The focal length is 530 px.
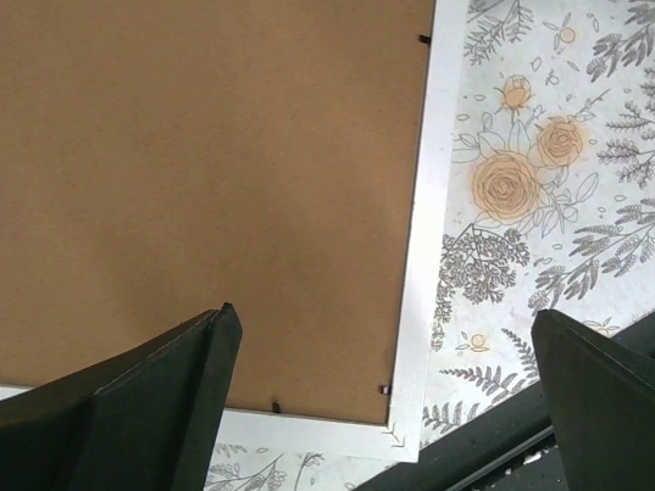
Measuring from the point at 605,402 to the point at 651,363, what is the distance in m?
0.01

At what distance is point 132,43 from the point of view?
0.968 feet

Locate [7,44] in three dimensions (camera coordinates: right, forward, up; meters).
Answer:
(-0.170, 0.303, 0.108)

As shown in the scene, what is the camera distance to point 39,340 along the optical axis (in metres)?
0.29

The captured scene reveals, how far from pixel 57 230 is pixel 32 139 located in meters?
0.05

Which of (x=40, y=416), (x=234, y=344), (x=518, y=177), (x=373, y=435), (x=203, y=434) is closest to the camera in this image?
(x=40, y=416)

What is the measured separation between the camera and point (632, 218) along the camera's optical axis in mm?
290

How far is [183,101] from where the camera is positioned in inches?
11.45

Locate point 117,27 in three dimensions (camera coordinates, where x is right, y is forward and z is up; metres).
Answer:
(-0.111, 0.297, 0.117)

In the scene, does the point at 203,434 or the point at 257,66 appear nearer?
the point at 203,434

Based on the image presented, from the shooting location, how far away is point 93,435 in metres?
0.08

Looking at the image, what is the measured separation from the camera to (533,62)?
29.6cm

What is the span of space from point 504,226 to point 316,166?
11.3 centimetres

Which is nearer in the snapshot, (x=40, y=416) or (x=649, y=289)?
(x=40, y=416)

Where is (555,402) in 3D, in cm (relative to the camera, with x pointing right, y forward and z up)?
(5.7, 12.4, -3.9)

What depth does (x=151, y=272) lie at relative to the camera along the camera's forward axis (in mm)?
290

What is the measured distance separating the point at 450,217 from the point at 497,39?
109mm

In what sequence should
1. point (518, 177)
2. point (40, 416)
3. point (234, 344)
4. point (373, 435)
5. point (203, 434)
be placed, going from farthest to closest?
point (518, 177)
point (373, 435)
point (234, 344)
point (203, 434)
point (40, 416)

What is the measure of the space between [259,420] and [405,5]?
23.7 cm

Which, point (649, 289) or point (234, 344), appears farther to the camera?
point (649, 289)

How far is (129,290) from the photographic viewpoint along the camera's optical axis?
291 mm

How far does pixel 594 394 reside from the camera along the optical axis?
0.10m
